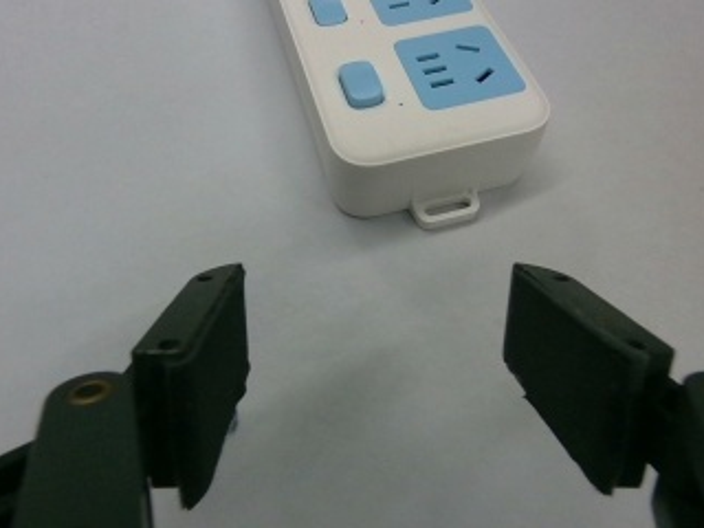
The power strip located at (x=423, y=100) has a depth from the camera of 149 millimetres.
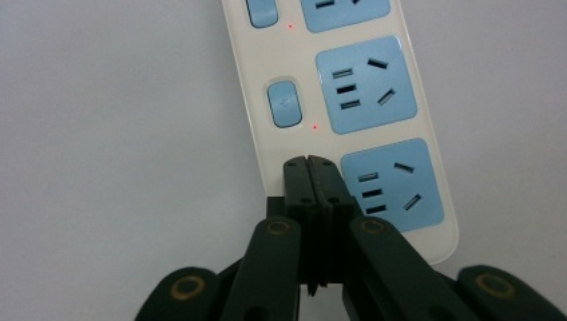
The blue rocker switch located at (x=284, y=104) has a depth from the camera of 116 millimetres.
